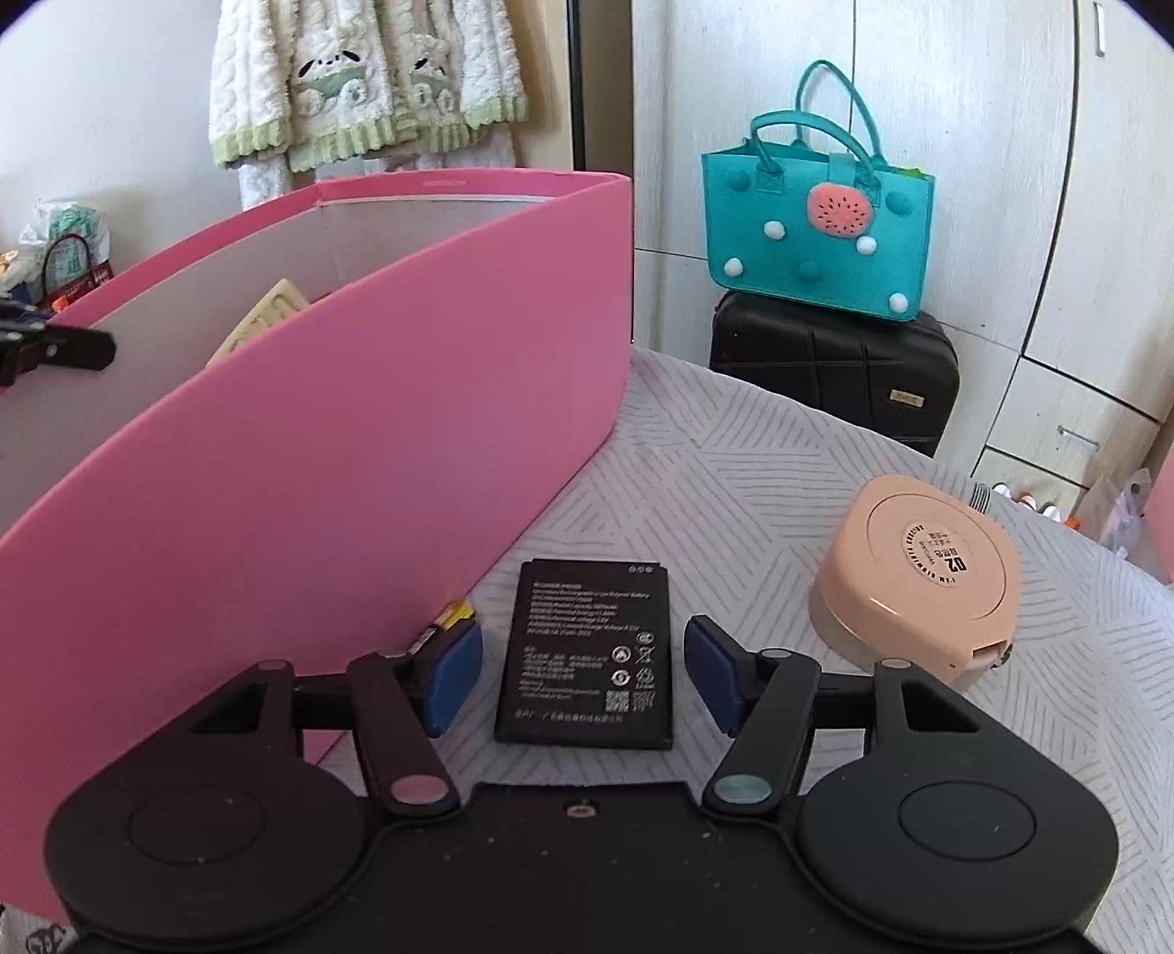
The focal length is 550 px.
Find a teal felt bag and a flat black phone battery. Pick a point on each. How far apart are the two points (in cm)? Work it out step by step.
Teal felt bag: pixel (815, 221), depth ≈ 56.8 cm
Flat black phone battery: pixel (588, 650), depth ≈ 16.1 cm
Difference in the image plane ≈ 50.2 cm
Depth difference = 56.8 − 16.1 = 40.7 cm
Total distance = √(difference in the image plane² + depth difference²) = √(50.2² + 40.7²) = 64.6 cm
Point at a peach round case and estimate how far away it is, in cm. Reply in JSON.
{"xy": [918, 566], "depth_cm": 15.3}
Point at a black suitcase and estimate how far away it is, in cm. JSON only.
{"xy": [837, 368], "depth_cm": 66.4}
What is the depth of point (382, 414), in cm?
12.0
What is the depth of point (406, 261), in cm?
10.9
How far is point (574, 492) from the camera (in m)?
0.220
